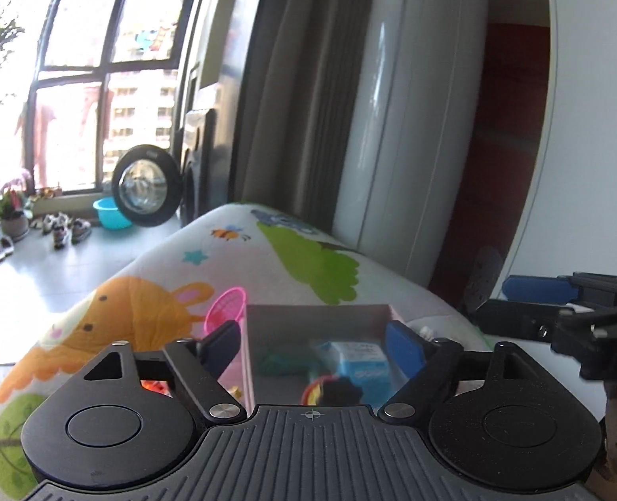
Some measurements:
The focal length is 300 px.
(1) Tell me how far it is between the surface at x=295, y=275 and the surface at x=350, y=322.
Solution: about 6.6 in
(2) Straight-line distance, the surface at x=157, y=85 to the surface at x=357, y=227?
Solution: about 83.2 in
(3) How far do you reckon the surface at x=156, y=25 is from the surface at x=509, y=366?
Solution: about 105.3 in
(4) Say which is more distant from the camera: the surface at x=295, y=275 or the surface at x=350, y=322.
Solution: the surface at x=295, y=275
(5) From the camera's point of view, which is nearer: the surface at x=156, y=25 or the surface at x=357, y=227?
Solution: the surface at x=357, y=227
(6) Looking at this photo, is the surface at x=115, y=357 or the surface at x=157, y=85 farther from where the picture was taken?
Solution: the surface at x=157, y=85
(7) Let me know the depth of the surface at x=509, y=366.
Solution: about 3.0 in
